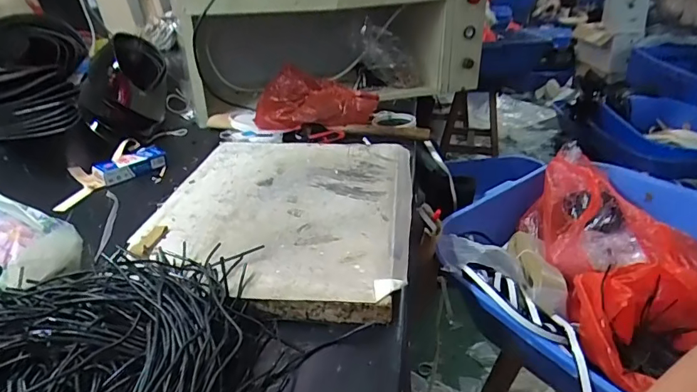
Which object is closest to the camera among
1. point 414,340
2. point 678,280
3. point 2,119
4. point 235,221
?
point 235,221

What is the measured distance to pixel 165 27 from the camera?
51.13 inches

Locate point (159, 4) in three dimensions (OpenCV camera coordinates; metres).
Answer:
(-0.705, -0.714, 1.755)

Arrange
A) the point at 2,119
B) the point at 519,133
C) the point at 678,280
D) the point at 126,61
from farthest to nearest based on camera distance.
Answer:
the point at 519,133 → the point at 126,61 → the point at 2,119 → the point at 678,280

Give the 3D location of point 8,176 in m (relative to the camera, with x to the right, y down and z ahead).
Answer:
(-0.491, -0.029, 0.680)

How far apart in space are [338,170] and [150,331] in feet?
1.251

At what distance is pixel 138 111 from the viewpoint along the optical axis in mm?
923

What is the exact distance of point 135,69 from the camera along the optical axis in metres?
1.009

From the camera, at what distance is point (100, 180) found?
723 millimetres

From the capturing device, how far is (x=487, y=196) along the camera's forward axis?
0.831 m

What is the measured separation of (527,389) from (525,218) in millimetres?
549

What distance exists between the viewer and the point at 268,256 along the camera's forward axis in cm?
49.2

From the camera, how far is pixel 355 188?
0.630 m

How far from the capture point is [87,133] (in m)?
0.825

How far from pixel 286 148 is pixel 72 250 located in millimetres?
358

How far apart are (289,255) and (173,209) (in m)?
0.192

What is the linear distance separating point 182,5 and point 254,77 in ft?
1.058

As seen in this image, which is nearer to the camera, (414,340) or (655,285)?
(655,285)

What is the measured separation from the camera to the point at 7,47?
1014 mm

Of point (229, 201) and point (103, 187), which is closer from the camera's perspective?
point (229, 201)

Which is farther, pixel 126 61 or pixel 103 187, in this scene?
pixel 126 61

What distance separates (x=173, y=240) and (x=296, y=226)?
0.138 m

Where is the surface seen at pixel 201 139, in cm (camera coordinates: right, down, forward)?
(-28.5, -11.0, 91.3)
